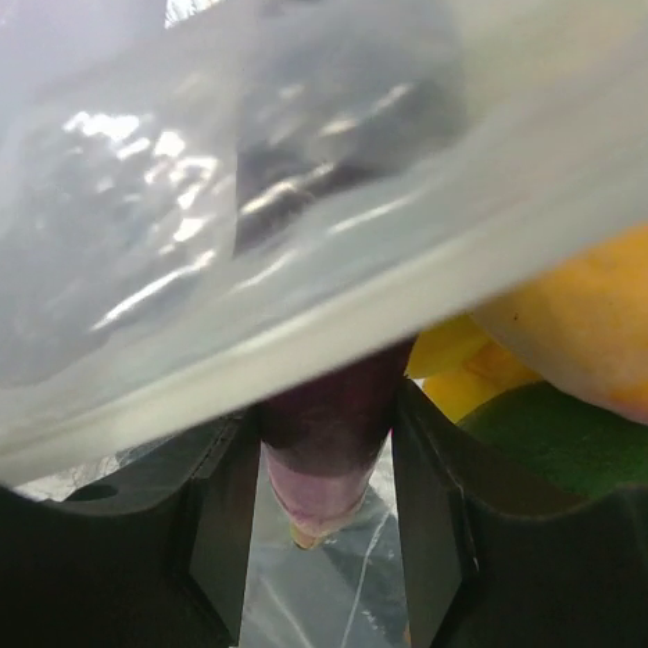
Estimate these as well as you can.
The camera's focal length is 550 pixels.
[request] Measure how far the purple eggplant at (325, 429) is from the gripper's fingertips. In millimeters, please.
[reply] About 27 millimeters
